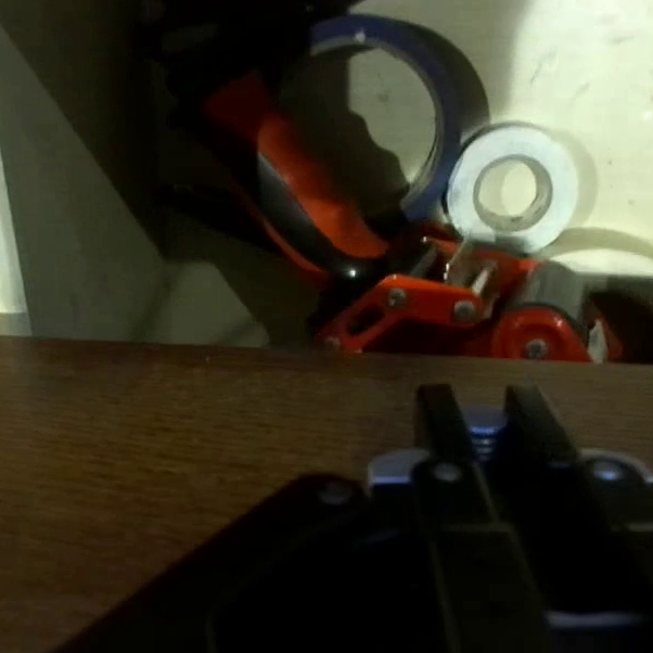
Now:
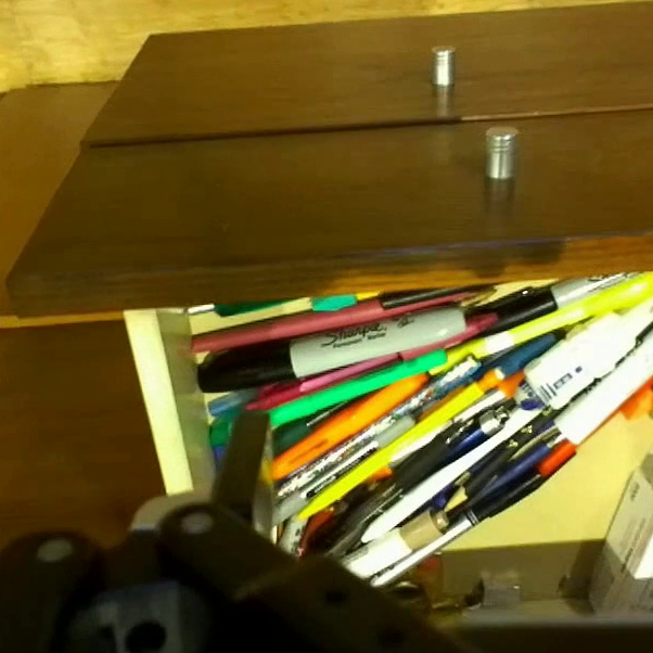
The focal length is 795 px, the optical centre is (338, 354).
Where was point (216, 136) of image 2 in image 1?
out of view
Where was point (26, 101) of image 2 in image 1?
hidden
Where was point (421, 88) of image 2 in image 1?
out of view
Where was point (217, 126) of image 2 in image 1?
out of view
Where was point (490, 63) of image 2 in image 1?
out of view
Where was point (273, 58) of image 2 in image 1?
out of view
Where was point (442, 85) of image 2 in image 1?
out of view
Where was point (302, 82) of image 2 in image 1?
out of view
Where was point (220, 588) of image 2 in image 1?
on the gripper
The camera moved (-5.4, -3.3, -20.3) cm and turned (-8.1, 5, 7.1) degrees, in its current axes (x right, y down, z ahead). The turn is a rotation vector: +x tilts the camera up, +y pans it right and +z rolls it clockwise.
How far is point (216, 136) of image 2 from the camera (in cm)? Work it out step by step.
In image 1: out of view, so can't triangulate
Depth ≈ 36.0 cm
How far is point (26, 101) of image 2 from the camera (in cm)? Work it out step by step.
In image 1: hidden, so can't triangulate
Depth ≈ 123.1 cm
